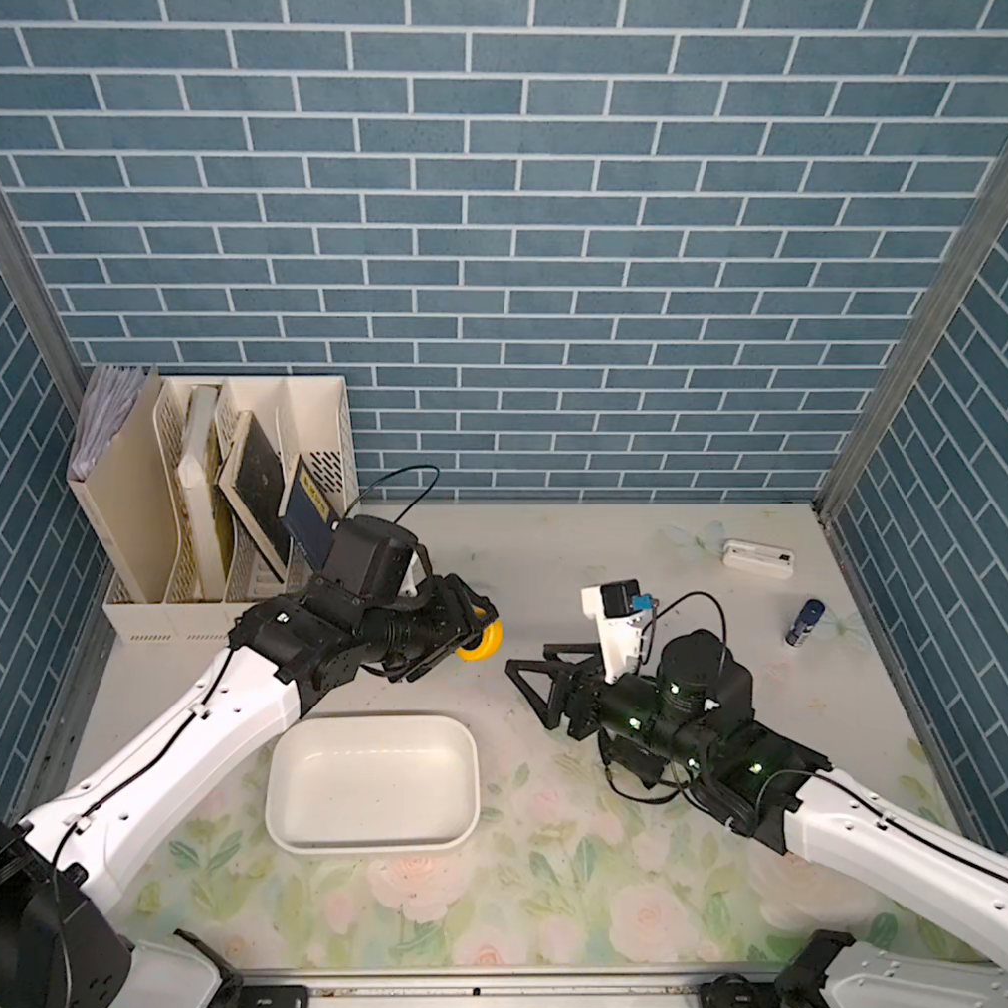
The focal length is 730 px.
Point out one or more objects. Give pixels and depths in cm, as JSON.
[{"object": "stack of papers", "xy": [112, 392], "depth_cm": 94.4}, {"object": "black cover book", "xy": [252, 483], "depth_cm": 100.9}, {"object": "white rectangular plastic case", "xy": [768, 560], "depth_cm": 113.8}, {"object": "white yellow book", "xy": [205, 475], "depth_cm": 89.8}, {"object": "blue glue stick", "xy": [813, 609], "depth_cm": 99.2}]
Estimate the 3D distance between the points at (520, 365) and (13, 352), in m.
0.681
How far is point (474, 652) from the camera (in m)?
0.756
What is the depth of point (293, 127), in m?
0.824
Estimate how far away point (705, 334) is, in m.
1.029
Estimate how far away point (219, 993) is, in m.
0.649
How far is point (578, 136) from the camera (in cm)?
83.3
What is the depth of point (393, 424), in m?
1.147
